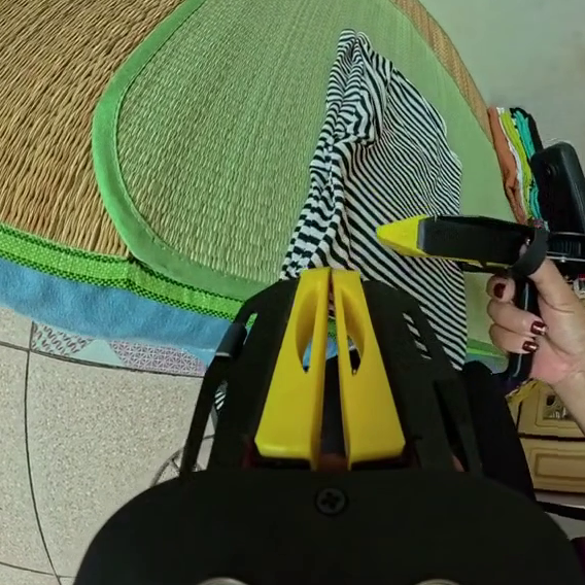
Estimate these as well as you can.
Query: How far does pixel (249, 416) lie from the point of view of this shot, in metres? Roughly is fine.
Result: 0.07 metres
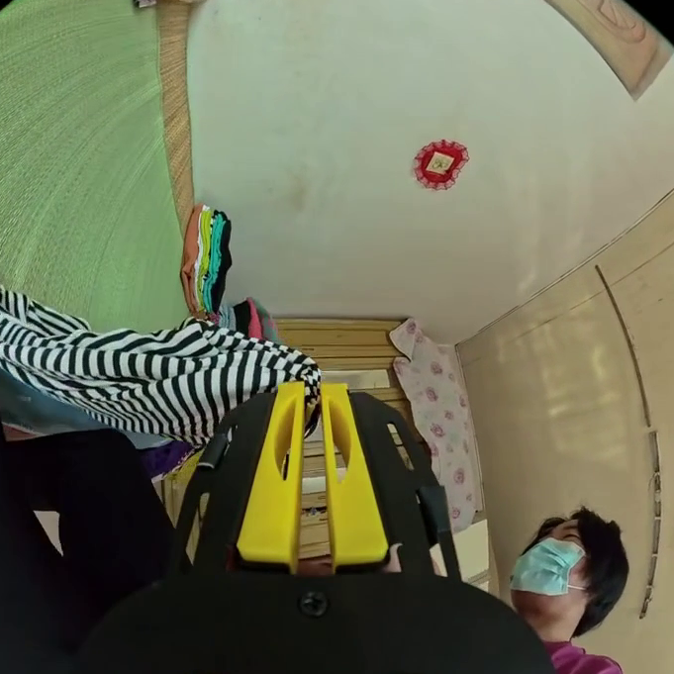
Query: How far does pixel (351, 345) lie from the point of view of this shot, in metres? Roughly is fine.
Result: 2.48 metres
